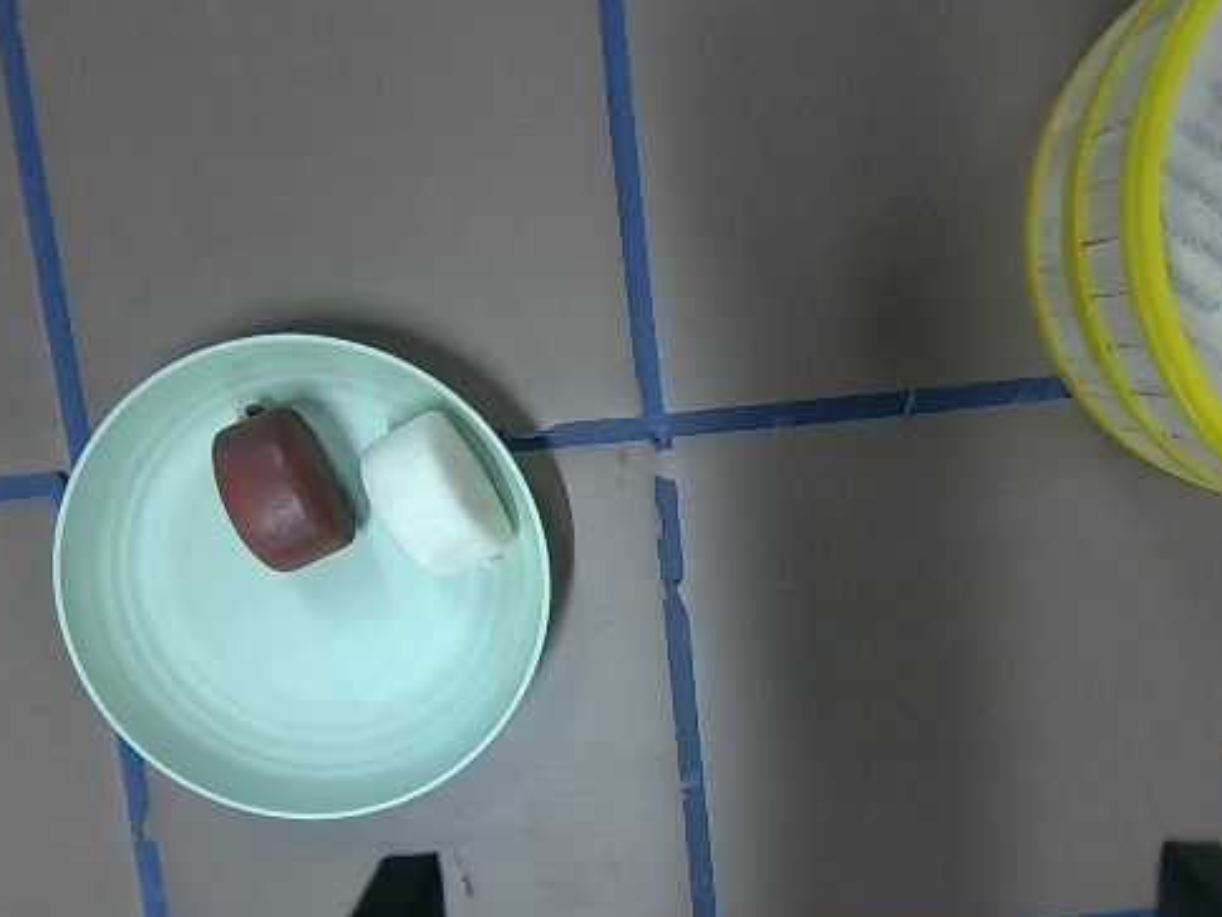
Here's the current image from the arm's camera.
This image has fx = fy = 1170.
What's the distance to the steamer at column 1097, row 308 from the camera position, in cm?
39.6 centimeters.
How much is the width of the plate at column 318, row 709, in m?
0.198 meters.
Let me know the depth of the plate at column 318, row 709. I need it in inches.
19.5 inches.
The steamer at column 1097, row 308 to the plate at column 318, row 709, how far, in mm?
350 millimeters.
